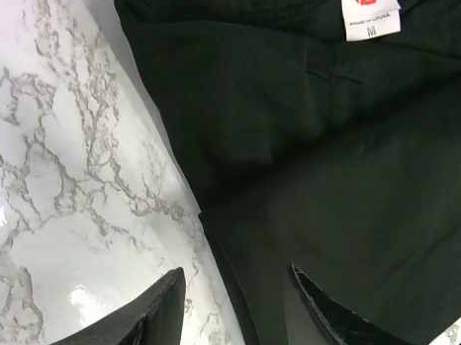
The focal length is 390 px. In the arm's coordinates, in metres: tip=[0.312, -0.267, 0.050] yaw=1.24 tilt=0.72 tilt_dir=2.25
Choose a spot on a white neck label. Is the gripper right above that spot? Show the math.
White neck label: pixel (371, 10)
Spot straight below the gripper: (208, 255)
Error right in the picture ≈ 0.089 m
Error up in the picture ≈ 0.109 m
Picture right, in the arm's axes = (cos(yaw), sin(yaw)) = (cos(1.24), sin(1.24)) = (0.325, 0.946)
Picture up, in the arm's axes = (-sin(yaw), cos(yaw)) = (-0.946, 0.325)
Move = error right × picture right + error up × picture up = 0.089 × (0.325, 0.946) + 0.109 × (-0.946, 0.325) = (-0.074, 0.120) m
Goal = tip + move = (0.312, -0.267) + (-0.074, 0.120) = (0.238, -0.147) m
Distance to move = √((-0.074)² + 0.120²) = 0.141 m
Lined up (within 0.02 m)? 0.141 ≥ 0.02, so no
